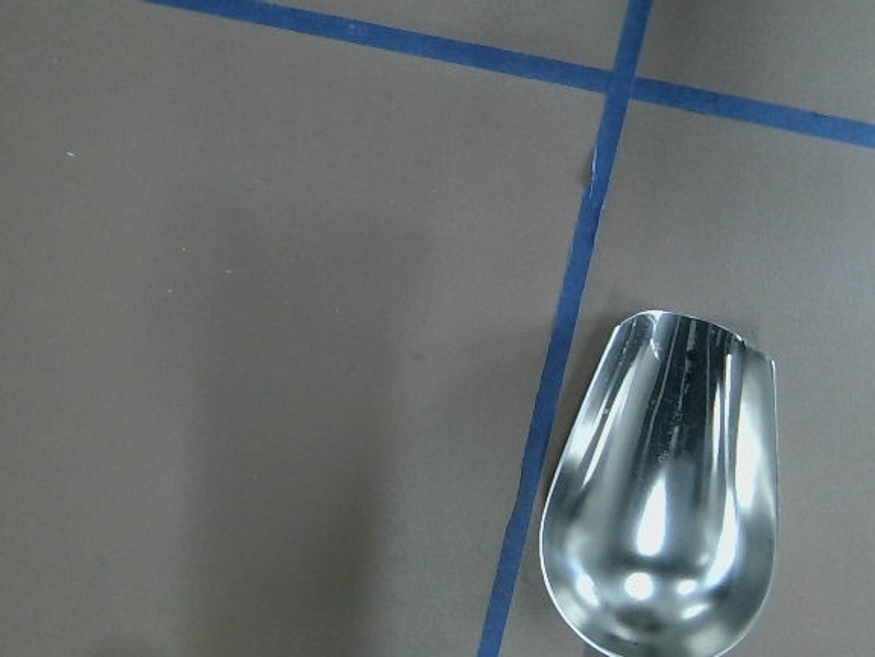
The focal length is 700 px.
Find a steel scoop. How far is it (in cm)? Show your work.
Location: (660, 516)
Endpoints: (543, 520), (777, 520)
Size in pixels = 777 - 543 = 234 px
Physical size ≈ 10.0 cm
Depth = focal length × physical size / size in pixels = 700 × 10.0 / 234 = 29.9 cm
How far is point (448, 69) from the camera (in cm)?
31.6
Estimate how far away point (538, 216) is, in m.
0.319
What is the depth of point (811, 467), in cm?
32.5
